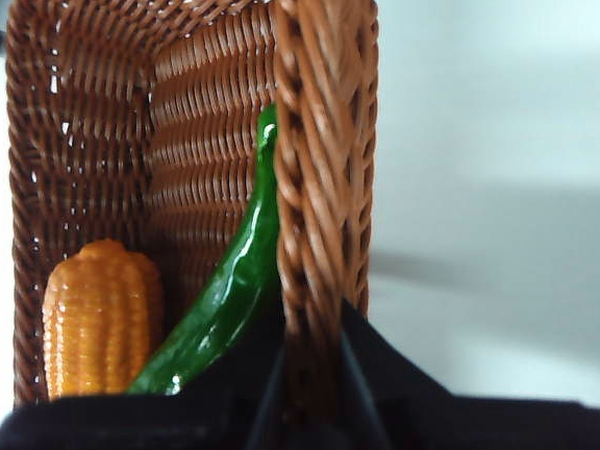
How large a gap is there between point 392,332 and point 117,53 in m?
0.197

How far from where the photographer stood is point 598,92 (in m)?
0.202

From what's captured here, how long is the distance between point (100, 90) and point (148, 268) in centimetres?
9.6

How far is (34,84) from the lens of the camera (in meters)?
0.222

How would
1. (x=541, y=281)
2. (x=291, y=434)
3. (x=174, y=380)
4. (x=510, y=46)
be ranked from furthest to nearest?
1. (x=510, y=46)
2. (x=541, y=281)
3. (x=174, y=380)
4. (x=291, y=434)

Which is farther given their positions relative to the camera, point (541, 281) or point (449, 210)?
point (449, 210)

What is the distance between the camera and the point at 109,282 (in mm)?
200

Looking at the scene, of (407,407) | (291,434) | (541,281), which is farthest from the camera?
(541,281)

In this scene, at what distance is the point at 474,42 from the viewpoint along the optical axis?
237 mm

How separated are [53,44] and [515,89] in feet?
0.722

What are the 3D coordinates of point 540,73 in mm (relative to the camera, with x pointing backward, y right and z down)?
(-216, 112, -71)

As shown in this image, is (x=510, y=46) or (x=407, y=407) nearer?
(x=407, y=407)

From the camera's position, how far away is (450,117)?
0.778 ft

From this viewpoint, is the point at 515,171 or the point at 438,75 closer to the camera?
the point at 515,171

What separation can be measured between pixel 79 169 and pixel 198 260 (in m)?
0.079

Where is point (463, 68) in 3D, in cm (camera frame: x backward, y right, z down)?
(-23.8, 8.3, -8.0)

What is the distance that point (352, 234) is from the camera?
0.115 metres

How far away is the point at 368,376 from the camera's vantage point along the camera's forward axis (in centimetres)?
8.6

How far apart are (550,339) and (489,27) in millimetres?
152

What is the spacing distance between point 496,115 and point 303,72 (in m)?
0.155

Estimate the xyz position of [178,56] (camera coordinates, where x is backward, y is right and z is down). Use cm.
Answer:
(-23.0, -5.9, -8.2)

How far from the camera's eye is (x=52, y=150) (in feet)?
0.748

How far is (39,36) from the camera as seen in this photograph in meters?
0.220
